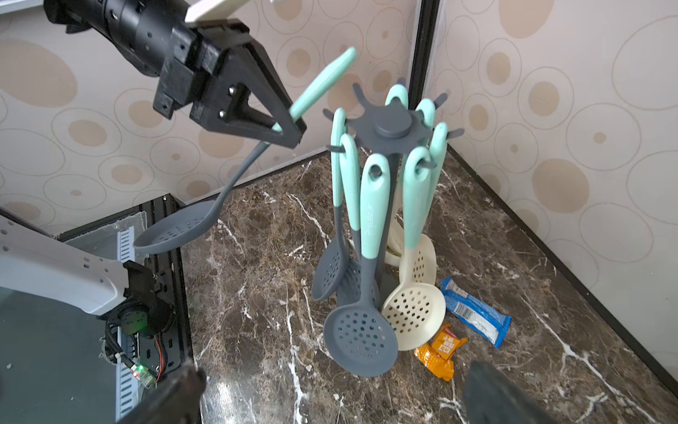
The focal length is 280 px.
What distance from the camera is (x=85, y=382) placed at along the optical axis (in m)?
0.487

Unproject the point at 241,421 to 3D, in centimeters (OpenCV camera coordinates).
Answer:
(-15.9, 31.9, 44.5)

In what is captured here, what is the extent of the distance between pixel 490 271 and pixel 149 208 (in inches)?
31.74

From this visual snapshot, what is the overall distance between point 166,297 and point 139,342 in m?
0.085

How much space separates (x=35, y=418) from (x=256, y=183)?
0.565m

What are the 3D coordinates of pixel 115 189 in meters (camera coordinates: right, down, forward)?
(-0.529, -0.049, 0.652)

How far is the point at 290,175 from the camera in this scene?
0.734 metres

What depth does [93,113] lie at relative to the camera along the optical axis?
0.529m

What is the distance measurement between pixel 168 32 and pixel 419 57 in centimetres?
67.8

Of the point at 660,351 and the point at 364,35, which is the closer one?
the point at 660,351

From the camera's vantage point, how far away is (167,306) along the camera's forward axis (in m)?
0.532

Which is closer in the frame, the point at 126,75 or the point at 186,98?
the point at 186,98

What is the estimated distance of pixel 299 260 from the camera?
596 mm

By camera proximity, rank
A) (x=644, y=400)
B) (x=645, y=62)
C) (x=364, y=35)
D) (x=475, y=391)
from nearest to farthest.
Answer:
1. (x=475, y=391)
2. (x=645, y=62)
3. (x=644, y=400)
4. (x=364, y=35)

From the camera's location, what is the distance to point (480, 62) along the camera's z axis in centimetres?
61.2

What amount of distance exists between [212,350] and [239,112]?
44.2 cm

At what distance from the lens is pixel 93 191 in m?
0.631

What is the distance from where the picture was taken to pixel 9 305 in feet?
1.888

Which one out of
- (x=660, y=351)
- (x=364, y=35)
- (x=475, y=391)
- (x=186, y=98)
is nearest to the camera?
(x=475, y=391)

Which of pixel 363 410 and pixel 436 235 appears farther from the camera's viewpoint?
pixel 436 235

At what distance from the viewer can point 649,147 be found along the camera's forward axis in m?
0.404

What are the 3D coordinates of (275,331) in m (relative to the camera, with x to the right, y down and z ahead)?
(-0.119, 0.210, 0.520)

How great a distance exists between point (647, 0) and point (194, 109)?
0.545 metres
